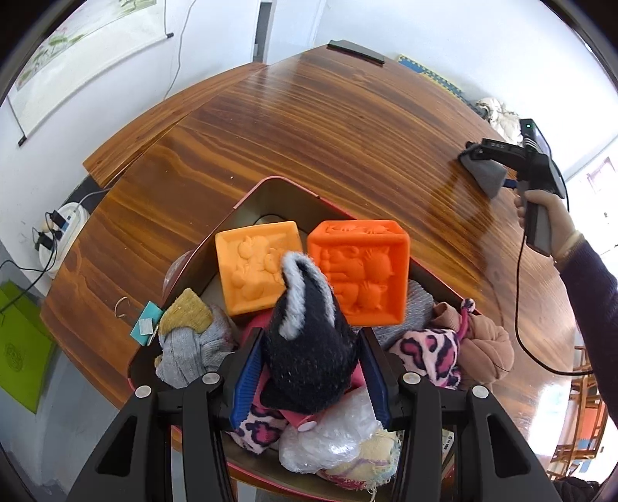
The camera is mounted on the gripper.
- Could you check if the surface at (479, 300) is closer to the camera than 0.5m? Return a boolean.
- True
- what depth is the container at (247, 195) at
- 14.3cm, roughly.
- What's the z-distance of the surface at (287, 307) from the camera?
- About 8.7cm.
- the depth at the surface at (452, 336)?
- Estimated at 12.5cm.
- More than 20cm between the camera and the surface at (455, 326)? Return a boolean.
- False
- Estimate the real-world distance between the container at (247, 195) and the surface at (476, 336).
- Just about 18.4cm.
